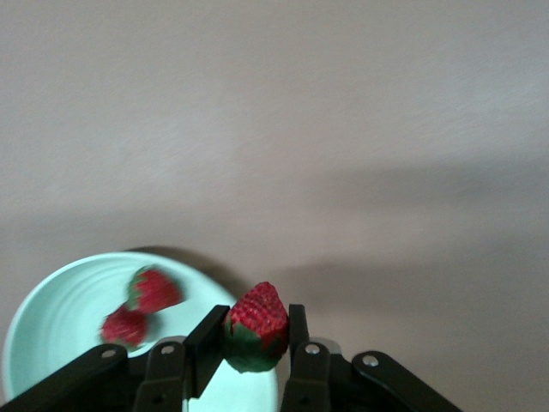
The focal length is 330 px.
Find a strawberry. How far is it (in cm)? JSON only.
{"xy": [256, 322], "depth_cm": 13.9}
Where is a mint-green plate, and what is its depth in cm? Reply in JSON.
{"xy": [56, 324], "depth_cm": 25.3}
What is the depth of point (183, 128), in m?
0.231
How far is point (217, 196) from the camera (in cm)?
23.6
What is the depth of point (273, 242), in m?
0.236
